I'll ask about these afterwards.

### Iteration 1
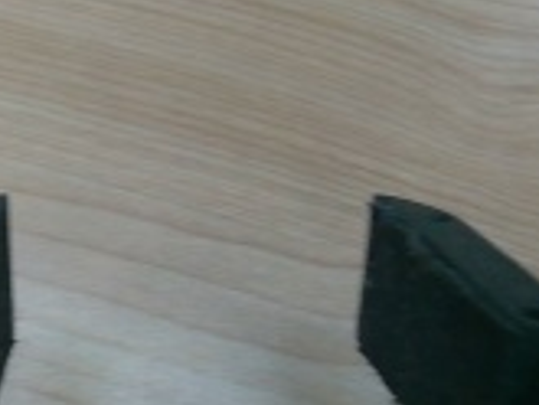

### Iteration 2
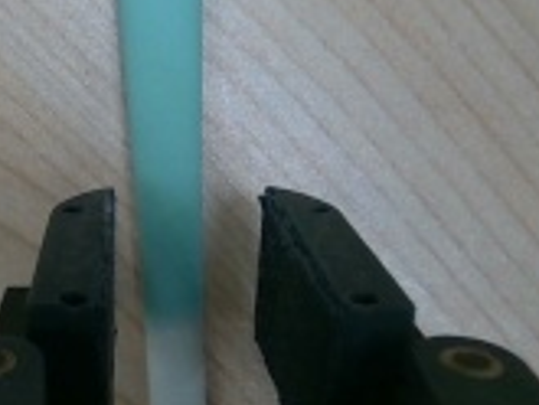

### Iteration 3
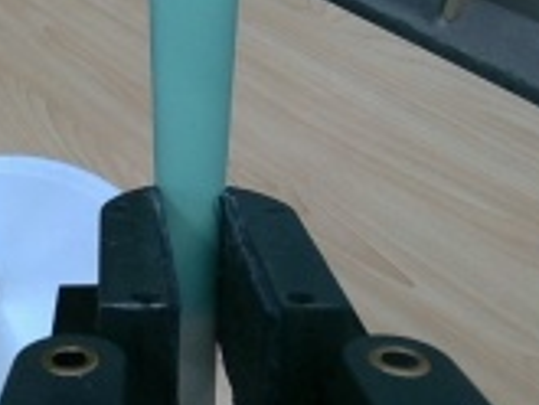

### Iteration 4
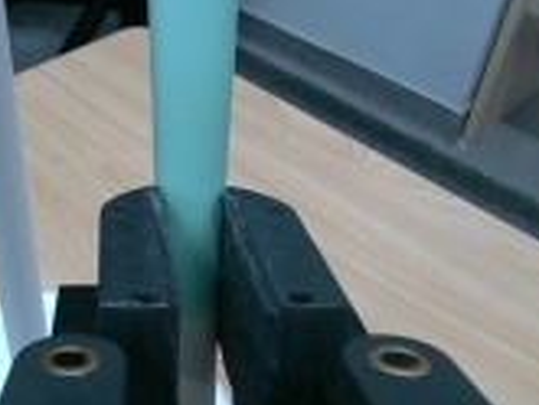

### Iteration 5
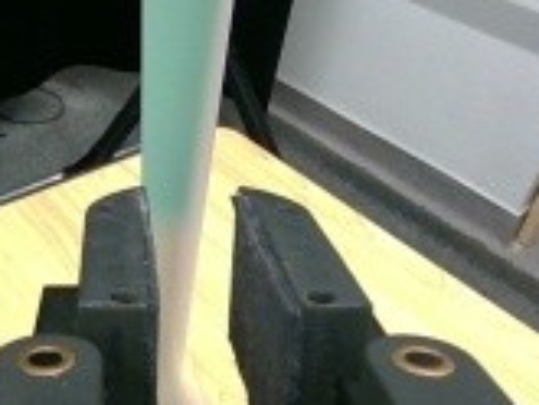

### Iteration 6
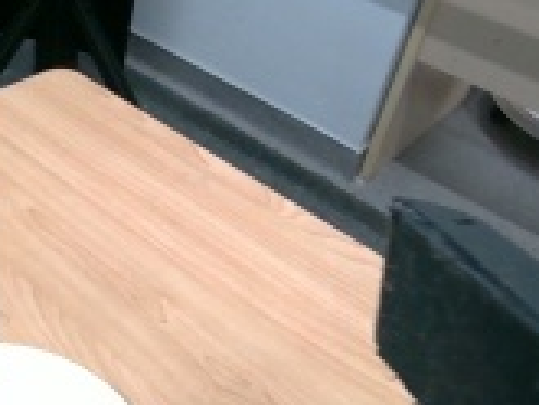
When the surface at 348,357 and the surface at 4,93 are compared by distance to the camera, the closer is the surface at 348,357.
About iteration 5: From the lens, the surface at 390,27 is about 167.0 cm away.
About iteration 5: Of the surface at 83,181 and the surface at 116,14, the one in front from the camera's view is the surface at 83,181.
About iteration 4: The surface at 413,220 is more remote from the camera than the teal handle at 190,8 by 47.5 cm.
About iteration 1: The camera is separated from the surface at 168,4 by 16.5 cm.
